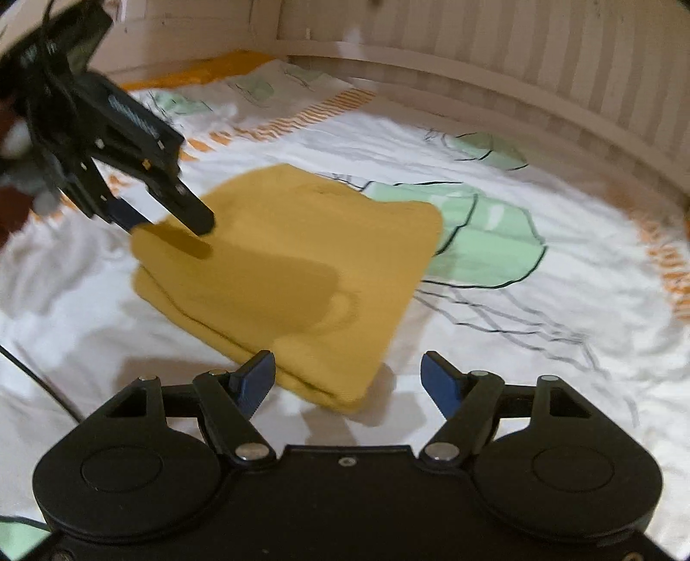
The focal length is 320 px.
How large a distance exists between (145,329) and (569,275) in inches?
14.85

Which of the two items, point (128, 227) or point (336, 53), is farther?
point (336, 53)

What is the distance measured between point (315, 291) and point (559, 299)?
21.9 cm

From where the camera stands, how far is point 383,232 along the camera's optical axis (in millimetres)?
272

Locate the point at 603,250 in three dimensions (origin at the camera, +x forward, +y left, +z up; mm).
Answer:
(348, -359, 46)

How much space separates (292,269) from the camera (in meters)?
0.227

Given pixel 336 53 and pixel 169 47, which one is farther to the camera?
pixel 336 53

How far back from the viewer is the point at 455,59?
0.821 meters

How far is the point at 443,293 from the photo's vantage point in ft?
0.818

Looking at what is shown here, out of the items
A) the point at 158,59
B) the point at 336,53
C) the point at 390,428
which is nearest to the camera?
the point at 390,428

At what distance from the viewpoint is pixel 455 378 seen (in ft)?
0.319

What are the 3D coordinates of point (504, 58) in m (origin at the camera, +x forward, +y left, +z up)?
(0.746, -0.494, 0.713)

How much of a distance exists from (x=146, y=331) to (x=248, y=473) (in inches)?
6.27

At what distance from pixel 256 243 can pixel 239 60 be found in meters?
0.951

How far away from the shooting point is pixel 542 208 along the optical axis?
16.18 inches

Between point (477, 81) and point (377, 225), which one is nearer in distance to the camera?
point (377, 225)

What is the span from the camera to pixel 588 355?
0.641ft

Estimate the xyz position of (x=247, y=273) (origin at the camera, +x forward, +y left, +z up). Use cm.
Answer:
(21.8, 7.1, 0.7)

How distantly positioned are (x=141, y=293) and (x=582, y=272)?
411 mm

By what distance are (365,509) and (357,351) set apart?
13.6cm

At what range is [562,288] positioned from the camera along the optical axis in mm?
266

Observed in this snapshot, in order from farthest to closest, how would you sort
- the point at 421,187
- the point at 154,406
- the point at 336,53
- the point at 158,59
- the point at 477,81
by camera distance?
the point at 336,53 → the point at 477,81 → the point at 158,59 → the point at 421,187 → the point at 154,406

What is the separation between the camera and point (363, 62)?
938mm
